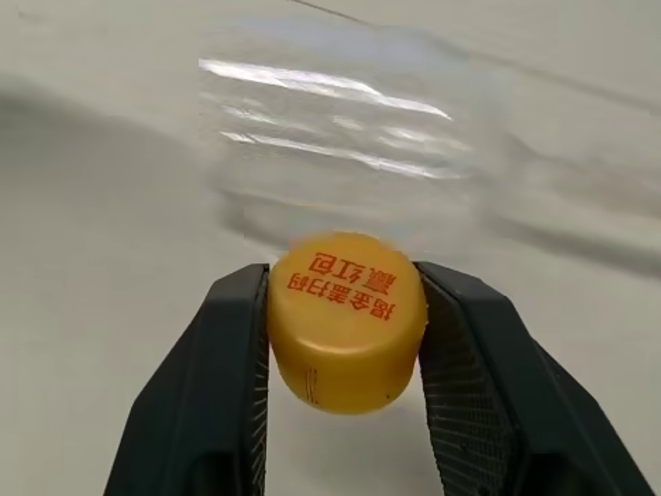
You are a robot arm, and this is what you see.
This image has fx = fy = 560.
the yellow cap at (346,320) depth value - 0.082 m
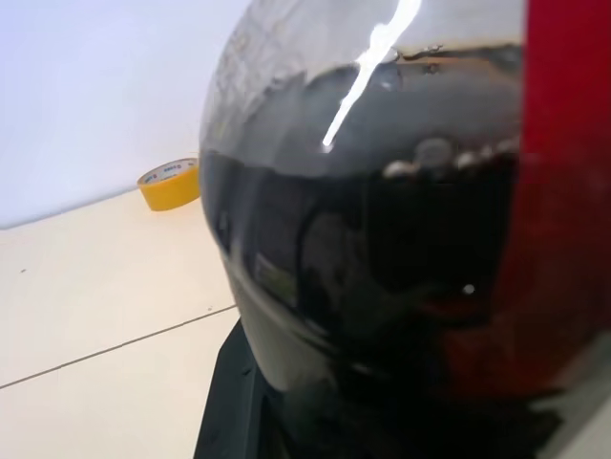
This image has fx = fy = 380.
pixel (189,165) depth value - 0.498 m
